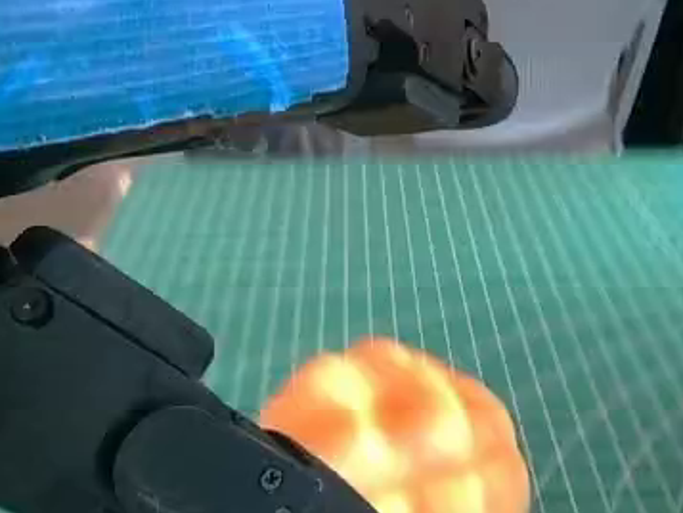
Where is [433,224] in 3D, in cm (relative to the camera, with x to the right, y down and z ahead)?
(4.4, -1.5, 36.3)

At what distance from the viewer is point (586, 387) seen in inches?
10.49

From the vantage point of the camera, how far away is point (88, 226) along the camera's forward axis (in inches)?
14.39

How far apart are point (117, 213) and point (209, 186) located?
51mm

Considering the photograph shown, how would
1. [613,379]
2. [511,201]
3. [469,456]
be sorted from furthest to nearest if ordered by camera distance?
[511,201] > [613,379] > [469,456]

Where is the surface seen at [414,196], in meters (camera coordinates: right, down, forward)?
(0.038, -0.031, 0.388)

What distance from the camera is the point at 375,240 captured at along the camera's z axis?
0.352 metres

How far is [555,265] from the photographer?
13.09 inches

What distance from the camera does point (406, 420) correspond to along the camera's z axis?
0.193 m

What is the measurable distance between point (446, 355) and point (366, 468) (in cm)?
10.7

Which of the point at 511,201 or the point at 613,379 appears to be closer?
the point at 613,379

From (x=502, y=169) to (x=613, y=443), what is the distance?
0.657 ft

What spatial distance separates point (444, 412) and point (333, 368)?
3.4 centimetres

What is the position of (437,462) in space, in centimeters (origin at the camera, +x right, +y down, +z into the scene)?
(2.3, 5.0, 18.5)

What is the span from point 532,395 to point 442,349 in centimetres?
3.8

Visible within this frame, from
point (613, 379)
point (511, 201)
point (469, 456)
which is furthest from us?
point (511, 201)

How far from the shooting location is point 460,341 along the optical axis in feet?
0.948

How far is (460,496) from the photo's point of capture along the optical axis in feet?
0.590

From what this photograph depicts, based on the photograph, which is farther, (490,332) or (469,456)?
(490,332)

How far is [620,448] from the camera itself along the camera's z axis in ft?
0.797

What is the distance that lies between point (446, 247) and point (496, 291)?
1.53 inches

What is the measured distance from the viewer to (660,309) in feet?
0.999
